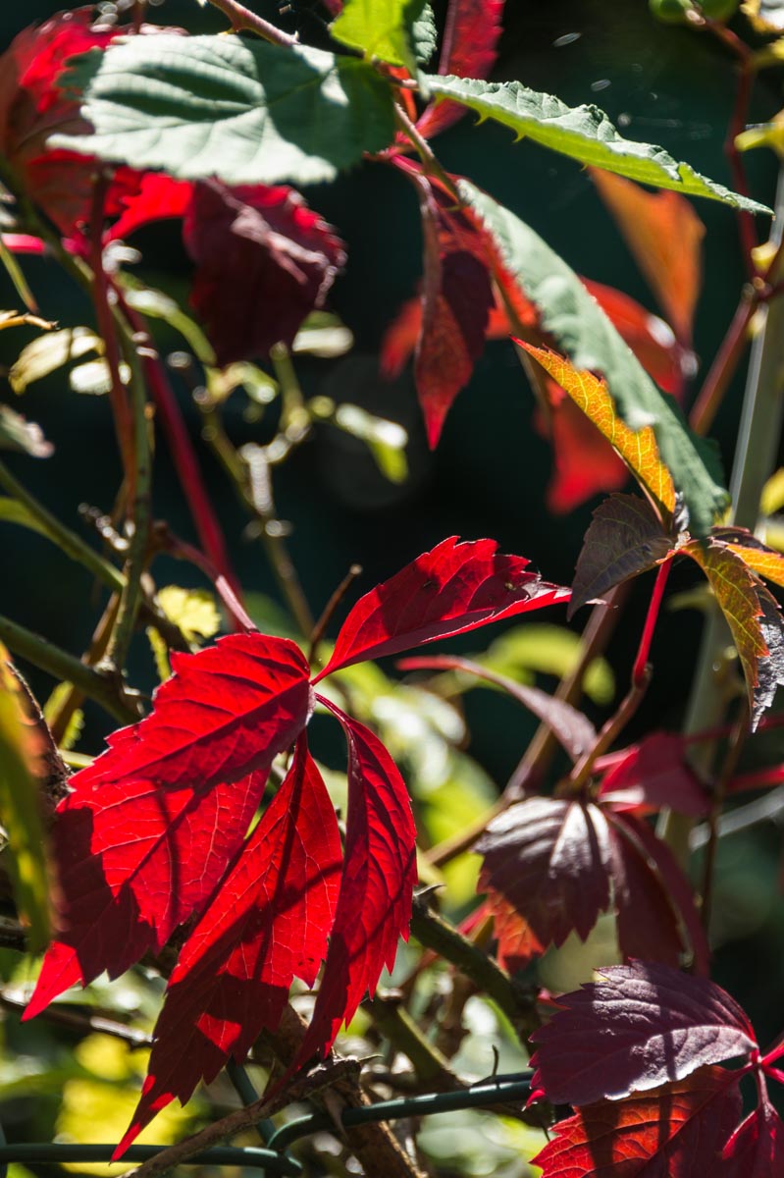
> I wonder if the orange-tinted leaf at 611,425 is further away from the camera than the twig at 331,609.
no
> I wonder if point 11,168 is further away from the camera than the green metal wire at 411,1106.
yes
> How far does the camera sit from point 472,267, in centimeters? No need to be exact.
43 centimeters
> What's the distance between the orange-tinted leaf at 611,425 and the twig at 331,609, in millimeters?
99 millimeters
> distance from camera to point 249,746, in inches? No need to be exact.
14 inches
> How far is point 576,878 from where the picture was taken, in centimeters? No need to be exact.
44 centimeters
